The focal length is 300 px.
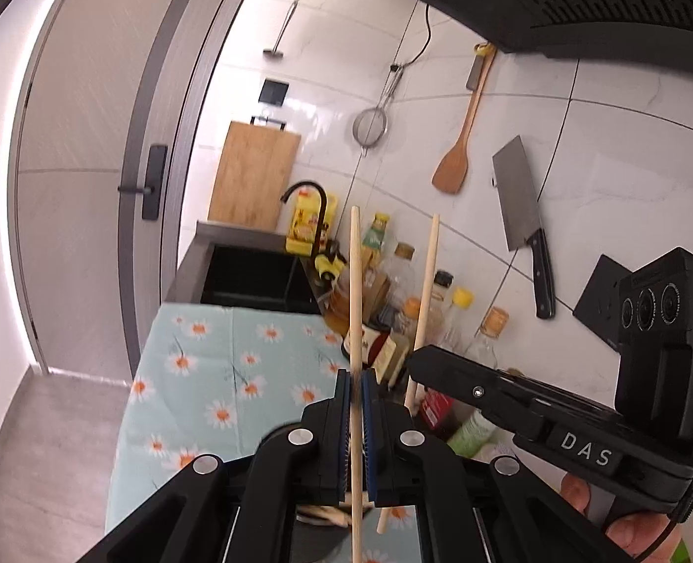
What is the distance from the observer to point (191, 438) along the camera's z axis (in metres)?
0.34

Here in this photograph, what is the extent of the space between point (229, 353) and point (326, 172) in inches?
30.22

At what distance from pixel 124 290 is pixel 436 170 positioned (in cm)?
122.9

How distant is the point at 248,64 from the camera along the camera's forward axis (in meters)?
0.80

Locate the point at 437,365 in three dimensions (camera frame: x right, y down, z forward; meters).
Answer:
(0.044, 0.040, 0.138)

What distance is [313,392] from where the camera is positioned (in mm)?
506

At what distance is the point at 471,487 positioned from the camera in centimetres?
6.0

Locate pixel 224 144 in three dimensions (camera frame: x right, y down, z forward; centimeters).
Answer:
(-41.0, -46.5, 89.6)

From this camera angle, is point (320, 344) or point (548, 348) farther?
point (320, 344)

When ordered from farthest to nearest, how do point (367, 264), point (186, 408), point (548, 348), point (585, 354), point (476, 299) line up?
point (367, 264) > point (476, 299) > point (186, 408) > point (548, 348) > point (585, 354)

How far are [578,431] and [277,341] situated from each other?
1.935 feet

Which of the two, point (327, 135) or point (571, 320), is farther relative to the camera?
point (327, 135)

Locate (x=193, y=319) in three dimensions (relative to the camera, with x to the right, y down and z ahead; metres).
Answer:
(-0.325, 0.076, 0.584)

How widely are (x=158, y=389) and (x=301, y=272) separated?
2.192 ft

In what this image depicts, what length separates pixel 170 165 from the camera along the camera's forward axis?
893 mm

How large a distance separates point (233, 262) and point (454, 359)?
994 mm

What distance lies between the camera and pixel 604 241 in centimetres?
27.9

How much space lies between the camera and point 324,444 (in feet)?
0.26

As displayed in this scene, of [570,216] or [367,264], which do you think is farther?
[367,264]

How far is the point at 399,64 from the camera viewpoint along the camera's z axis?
0.86m

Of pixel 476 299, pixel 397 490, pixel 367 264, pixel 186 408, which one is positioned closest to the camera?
pixel 397 490

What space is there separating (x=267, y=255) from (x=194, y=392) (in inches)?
27.14

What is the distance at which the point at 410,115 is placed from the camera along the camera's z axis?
0.77m
